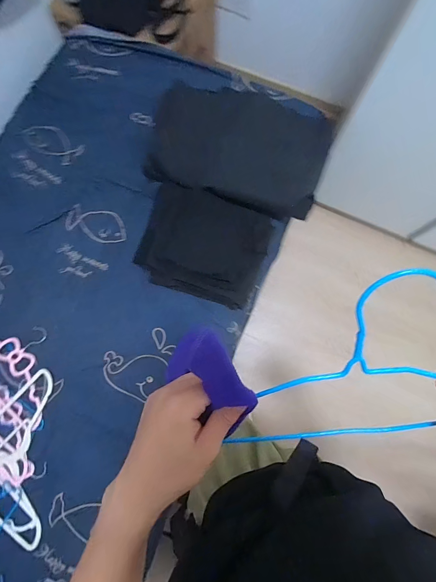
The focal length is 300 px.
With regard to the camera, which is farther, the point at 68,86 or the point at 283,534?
the point at 68,86

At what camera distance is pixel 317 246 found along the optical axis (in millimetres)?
1369

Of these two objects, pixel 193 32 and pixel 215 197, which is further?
pixel 193 32

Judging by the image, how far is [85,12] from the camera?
104.7 centimetres

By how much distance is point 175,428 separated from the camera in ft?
0.84

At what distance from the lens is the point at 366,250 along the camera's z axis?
1408mm

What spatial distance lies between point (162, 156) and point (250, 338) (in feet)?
2.55

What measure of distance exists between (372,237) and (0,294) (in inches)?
58.79

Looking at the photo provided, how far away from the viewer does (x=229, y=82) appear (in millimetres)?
981

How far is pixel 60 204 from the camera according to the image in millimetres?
943

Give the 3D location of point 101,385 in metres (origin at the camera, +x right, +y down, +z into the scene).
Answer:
(-0.326, 0.265, 0.843)

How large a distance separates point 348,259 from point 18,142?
135.8cm

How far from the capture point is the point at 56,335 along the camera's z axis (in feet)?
2.87

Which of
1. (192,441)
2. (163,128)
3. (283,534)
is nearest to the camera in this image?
(192,441)

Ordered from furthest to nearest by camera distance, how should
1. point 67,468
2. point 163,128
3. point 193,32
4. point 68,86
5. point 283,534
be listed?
point 193,32, point 68,86, point 163,128, point 67,468, point 283,534

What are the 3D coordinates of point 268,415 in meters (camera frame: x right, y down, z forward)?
(0.213, 0.528, 1.275)

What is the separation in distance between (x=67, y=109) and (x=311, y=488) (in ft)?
3.97

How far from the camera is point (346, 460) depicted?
1.25 meters

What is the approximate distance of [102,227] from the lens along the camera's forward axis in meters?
0.92

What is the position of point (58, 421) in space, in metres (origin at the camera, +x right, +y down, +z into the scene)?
(-0.432, 0.354, 0.813)

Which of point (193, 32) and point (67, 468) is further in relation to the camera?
point (193, 32)

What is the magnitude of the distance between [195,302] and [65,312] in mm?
386

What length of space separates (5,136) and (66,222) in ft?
1.17
